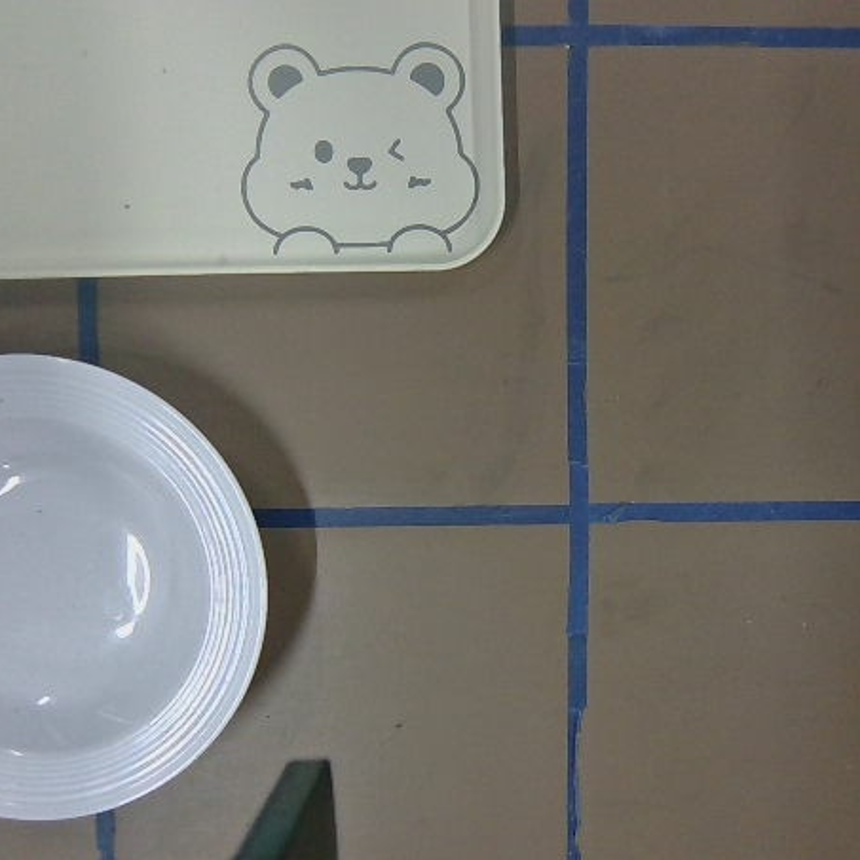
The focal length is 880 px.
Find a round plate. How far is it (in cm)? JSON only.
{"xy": [52, 591], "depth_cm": 44.9}
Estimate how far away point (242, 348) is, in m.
0.447
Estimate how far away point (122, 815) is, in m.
0.468
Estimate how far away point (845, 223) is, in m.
0.452
